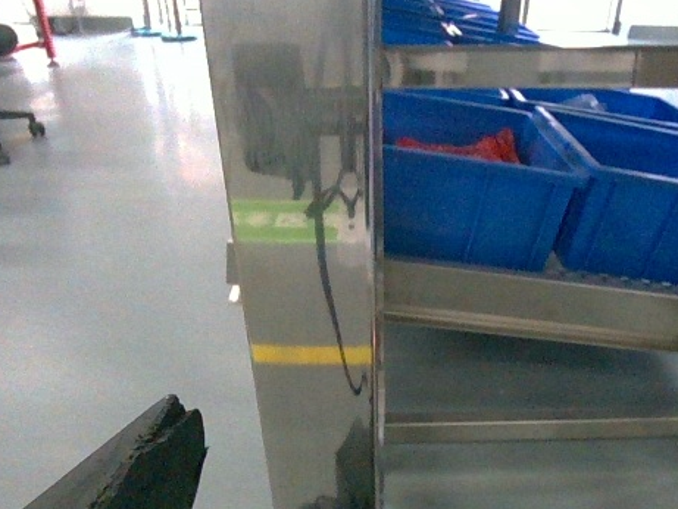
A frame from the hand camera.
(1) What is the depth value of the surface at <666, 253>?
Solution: ~878 millimeters.
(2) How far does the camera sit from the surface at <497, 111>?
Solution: ~1098 millimeters.
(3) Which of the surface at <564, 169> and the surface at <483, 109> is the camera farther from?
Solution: The surface at <483, 109>.
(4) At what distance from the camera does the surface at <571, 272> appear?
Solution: ~892 millimeters.
